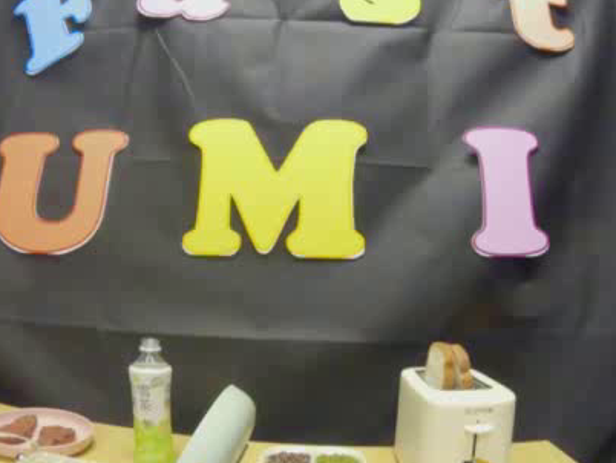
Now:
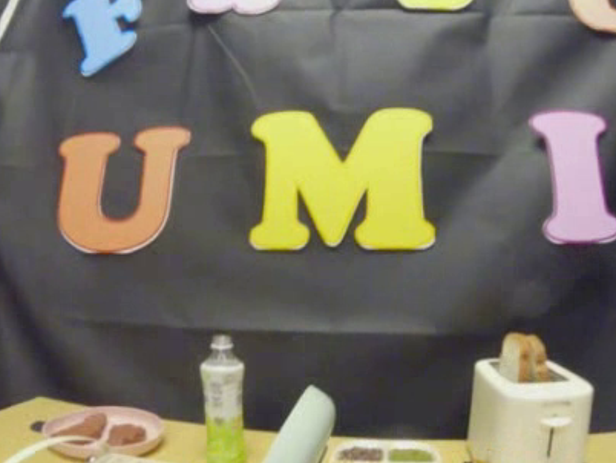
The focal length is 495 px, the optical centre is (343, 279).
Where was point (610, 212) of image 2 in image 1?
[538, 227]
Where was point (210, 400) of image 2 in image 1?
[138, 403]
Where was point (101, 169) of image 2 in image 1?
[39, 169]
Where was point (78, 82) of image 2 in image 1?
[23, 80]
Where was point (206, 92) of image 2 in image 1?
[147, 97]
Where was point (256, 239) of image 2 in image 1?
[188, 245]
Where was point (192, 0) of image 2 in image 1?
[142, 4]
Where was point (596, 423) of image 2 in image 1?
[521, 431]
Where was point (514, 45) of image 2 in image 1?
[454, 60]
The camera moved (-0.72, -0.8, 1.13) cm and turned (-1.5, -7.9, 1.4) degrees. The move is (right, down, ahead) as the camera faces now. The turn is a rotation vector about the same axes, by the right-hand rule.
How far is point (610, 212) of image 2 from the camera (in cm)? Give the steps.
Match in image 1: (538, 227)
Lens distortion: too large to triangulate
Estimated depth ≈ 85.9 cm
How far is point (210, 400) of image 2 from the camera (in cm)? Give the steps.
Match in image 1: (138, 403)
Lens distortion: too large to triangulate
Estimated depth ≈ 65.6 cm
